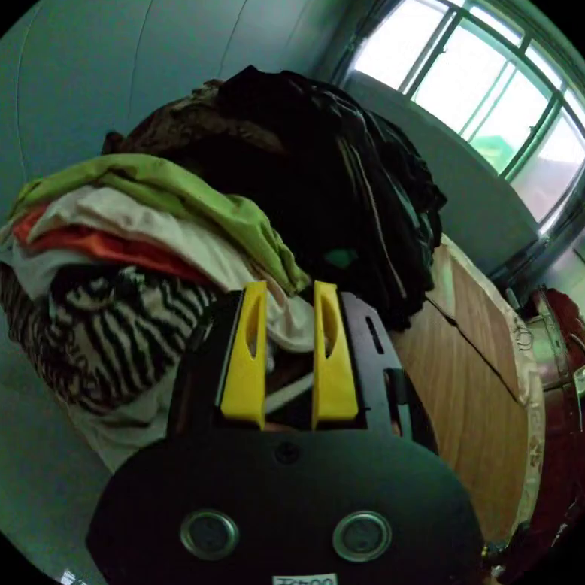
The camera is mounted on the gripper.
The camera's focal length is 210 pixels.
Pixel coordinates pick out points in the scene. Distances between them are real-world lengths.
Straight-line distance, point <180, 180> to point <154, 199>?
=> 0.038 m
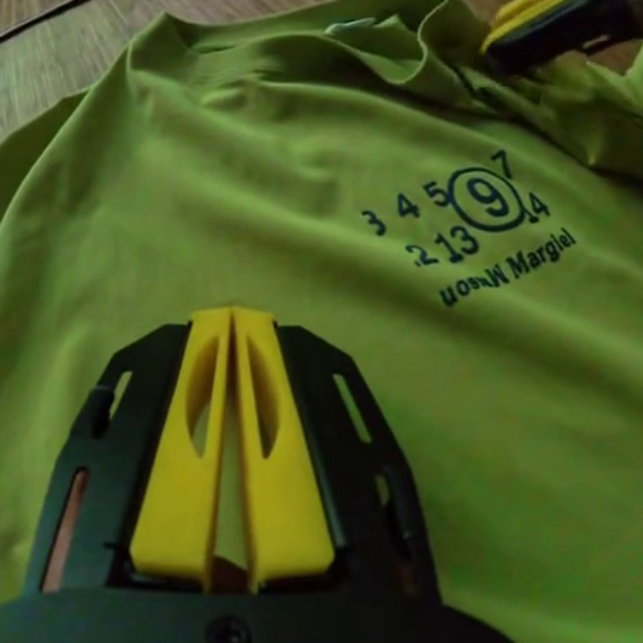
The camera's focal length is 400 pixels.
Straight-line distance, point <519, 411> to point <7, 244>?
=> 0.324 m
